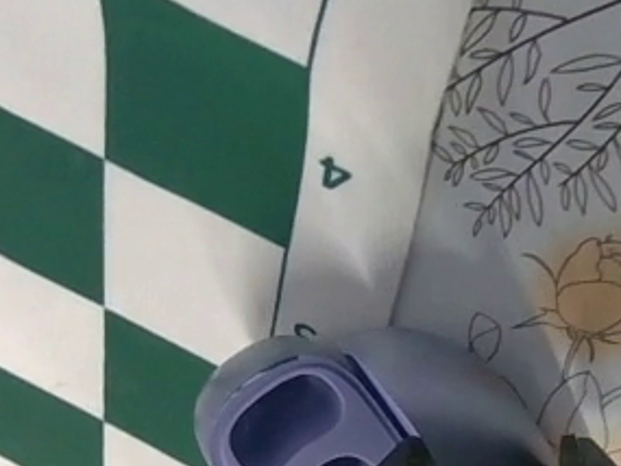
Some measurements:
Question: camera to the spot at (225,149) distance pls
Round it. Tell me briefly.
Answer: Somewhere near 16 centimeters.

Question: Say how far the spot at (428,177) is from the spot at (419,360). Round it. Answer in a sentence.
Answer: That's roughly 3 centimeters.

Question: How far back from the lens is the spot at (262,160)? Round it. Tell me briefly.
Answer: 16 centimeters, roughly.

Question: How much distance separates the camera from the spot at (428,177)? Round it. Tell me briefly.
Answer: About 14 centimeters from the camera.

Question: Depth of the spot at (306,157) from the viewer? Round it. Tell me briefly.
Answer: Roughly 15 centimeters from the viewpoint.

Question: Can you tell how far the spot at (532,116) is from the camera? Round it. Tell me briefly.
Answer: Around 13 centimeters.

